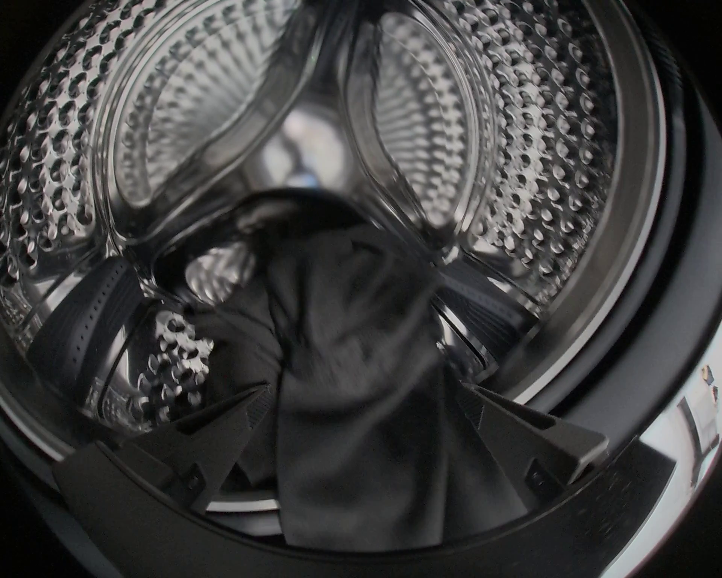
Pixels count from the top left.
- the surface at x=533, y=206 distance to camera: 6.6in
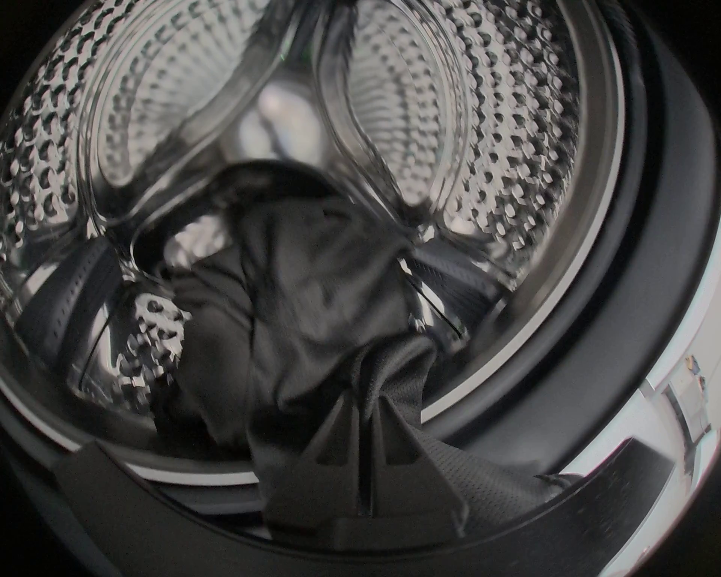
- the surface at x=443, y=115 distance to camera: 8.4in
